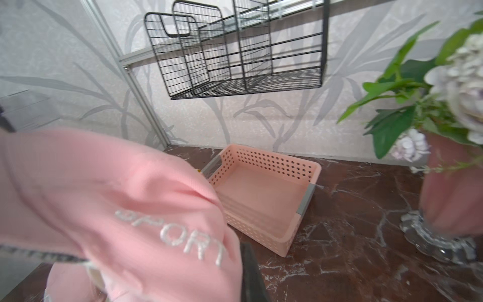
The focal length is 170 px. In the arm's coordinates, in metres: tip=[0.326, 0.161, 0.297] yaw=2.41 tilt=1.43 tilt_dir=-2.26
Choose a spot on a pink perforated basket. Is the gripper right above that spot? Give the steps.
Pink perforated basket: pixel (262, 183)
Going straight down, the gripper lands at: (237, 249)
Gap right in the picture: about 0.001 m
Gap up in the picture: about 0.326 m
Picture right, in the arm's axes = (cos(yaw), sin(yaw)) = (cos(2.41), sin(2.41)) = (-0.744, 0.668)
Picture up, in the arm's axes = (-sin(yaw), cos(yaw)) = (-0.668, -0.744)
Move = gap right * picture right + gap up * picture up = 0.001 * (-0.744, 0.668) + 0.326 * (-0.668, -0.744) = (-0.219, -0.242) m
Target = tip + move = (0.326, 0.161) + (-0.219, -0.242) = (0.107, -0.081) m
Distance to move = sqrt((-0.219)^2 + (-0.242)^2) = 0.326 m
Lined up (within 0.02 m)? 0.326 >= 0.02, so no
